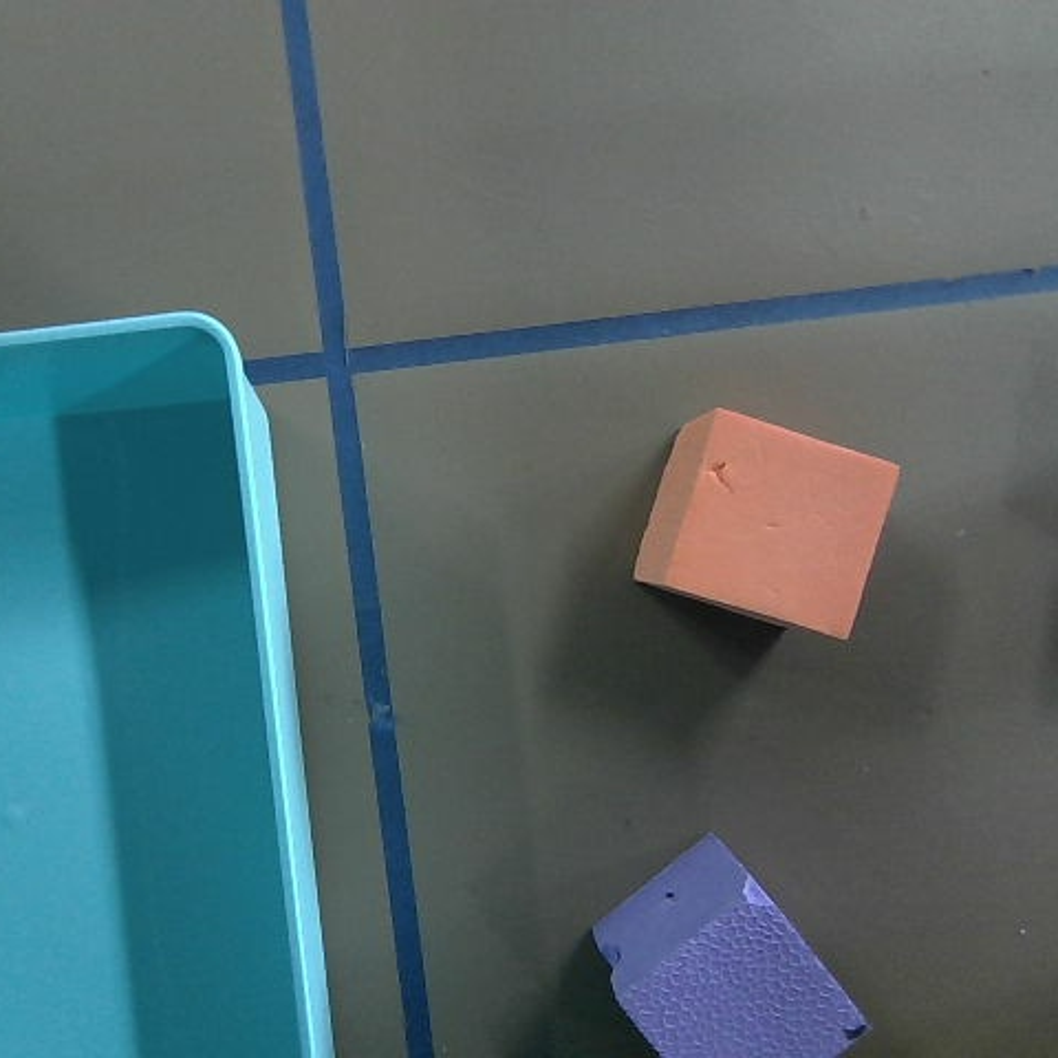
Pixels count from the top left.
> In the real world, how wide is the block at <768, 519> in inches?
Somewhere near 2.9 inches.
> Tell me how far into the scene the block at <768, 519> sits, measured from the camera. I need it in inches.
13.1 inches or so.
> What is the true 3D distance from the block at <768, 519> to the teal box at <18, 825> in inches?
My estimate is 11.6 inches.
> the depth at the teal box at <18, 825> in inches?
It's roughly 15.3 inches from the lens.
